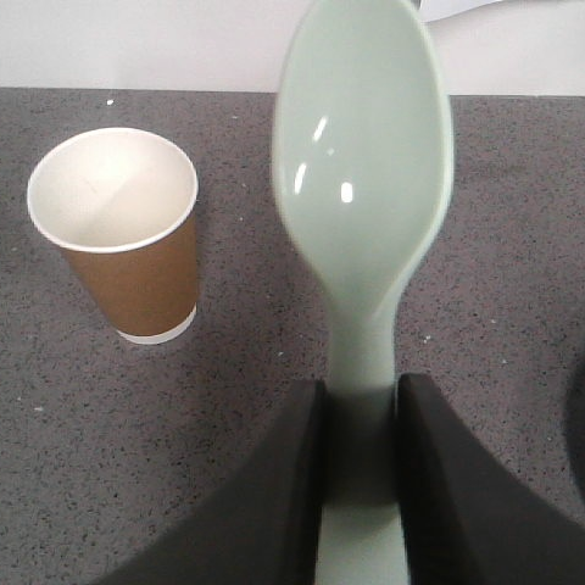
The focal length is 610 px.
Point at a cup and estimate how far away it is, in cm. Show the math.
Location: (112, 191)
Opposite edges: (71, 139), (196, 301)
Apparent span = sqrt((196 - 71)**2 + (301 - 139)**2) = 205 px
Actual span ~ 12.8 cm
Distance from the camera = focal length * actual span / apparent span = 610 * 12.8 / 205 = 38.1 cm
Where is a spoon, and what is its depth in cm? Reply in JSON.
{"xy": [362, 143], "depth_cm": 13.4}
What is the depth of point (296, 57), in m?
0.135
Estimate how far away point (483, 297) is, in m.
0.475
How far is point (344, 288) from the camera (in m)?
0.125
